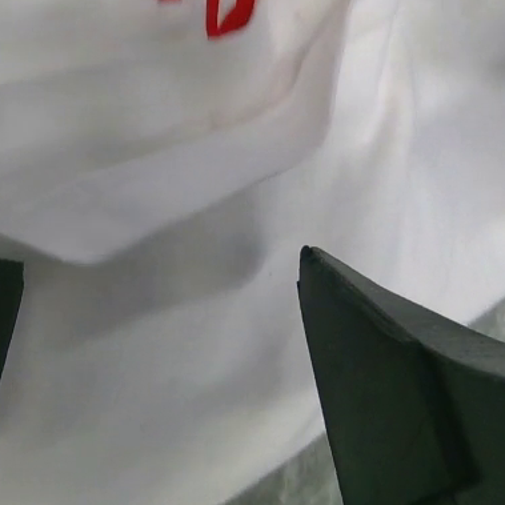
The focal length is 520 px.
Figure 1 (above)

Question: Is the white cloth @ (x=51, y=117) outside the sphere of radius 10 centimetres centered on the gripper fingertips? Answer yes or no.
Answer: No.

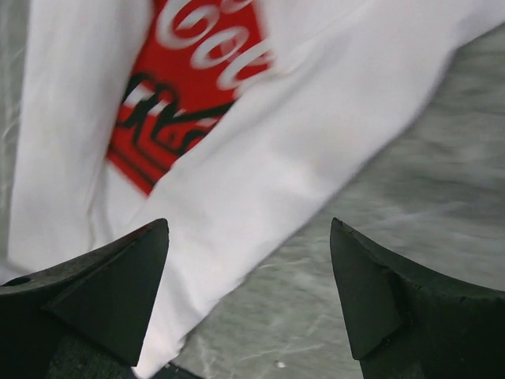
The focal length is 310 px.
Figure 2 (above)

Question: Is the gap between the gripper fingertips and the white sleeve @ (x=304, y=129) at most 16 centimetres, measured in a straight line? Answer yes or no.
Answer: Yes.

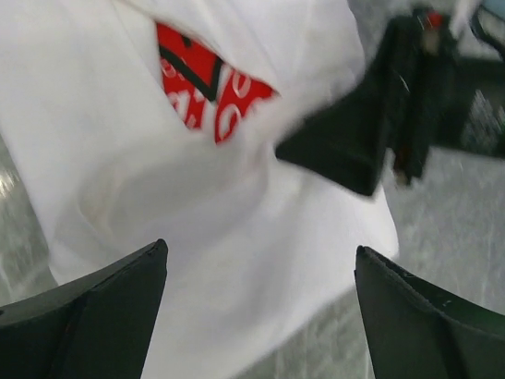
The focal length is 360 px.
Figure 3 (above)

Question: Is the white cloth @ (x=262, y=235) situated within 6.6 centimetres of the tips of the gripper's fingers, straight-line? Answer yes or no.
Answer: No.

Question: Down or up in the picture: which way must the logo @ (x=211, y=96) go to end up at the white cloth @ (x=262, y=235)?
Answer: Down.

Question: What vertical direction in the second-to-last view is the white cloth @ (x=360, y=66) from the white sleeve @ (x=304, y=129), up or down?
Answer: Up.

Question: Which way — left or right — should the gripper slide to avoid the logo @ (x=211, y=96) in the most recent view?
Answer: Right.

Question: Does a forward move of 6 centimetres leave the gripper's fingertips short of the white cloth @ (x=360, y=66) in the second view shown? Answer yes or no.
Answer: Yes.

